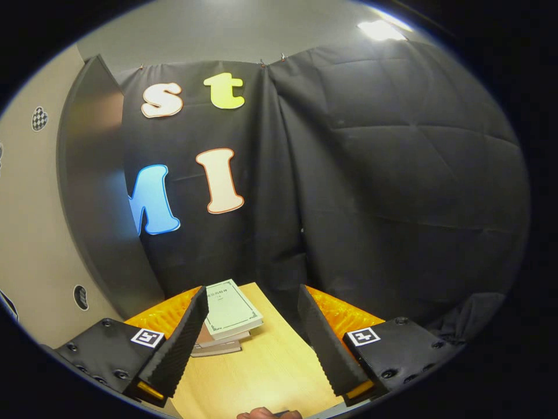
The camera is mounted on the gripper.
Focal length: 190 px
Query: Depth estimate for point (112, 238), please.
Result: 28.6 centimeters
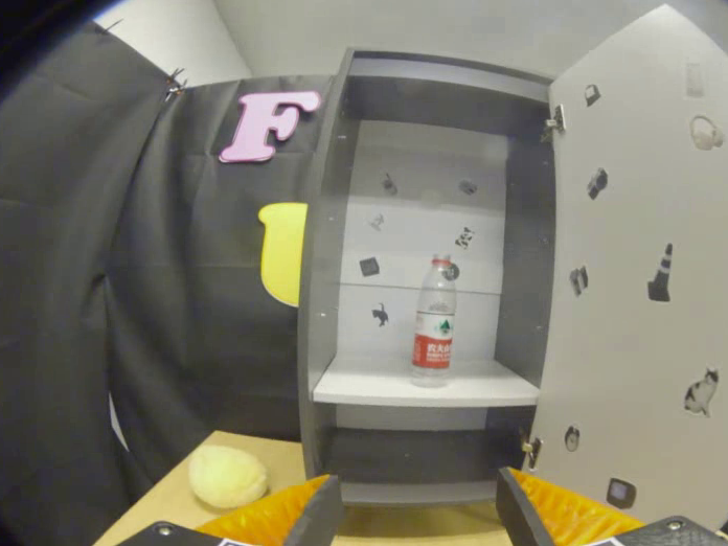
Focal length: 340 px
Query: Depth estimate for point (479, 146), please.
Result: 77.4 centimeters
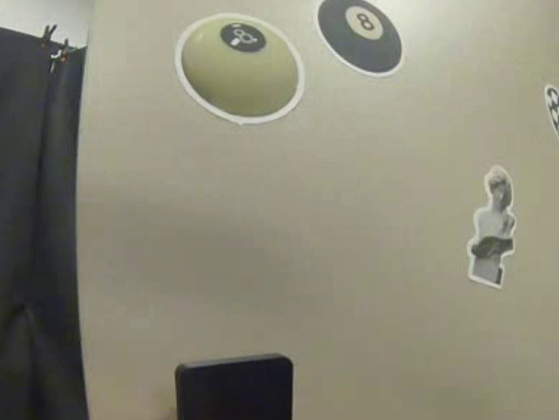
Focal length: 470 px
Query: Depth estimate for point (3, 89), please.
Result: 110.0 centimeters
